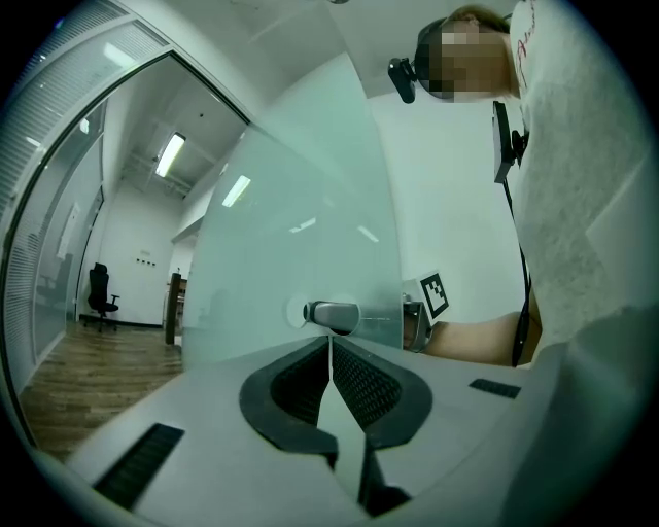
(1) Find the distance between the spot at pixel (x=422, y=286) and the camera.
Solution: 6.7 inches or so.
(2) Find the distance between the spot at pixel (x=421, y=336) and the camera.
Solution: 6.1 inches or so.
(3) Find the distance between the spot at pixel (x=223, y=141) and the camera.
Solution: 79.3 inches or so.
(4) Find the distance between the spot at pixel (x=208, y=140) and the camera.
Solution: 74.9 inches or so.
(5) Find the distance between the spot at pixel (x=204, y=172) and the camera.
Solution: 97.7 inches or so.
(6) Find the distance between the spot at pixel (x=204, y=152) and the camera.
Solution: 82.1 inches or so.
